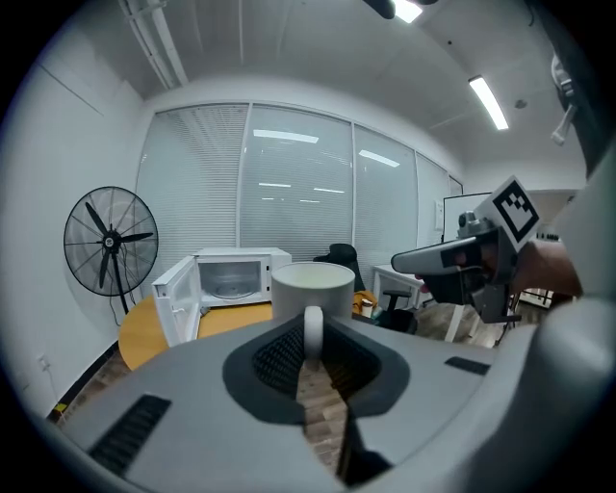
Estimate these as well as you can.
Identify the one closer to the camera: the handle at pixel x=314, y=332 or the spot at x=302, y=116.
handle at pixel x=314, y=332
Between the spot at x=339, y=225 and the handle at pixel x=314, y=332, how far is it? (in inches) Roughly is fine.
54
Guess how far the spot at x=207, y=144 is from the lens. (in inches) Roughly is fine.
38
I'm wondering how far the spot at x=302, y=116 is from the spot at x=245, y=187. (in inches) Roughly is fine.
38
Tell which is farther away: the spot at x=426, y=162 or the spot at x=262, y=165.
spot at x=426, y=162
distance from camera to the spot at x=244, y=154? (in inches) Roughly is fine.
43
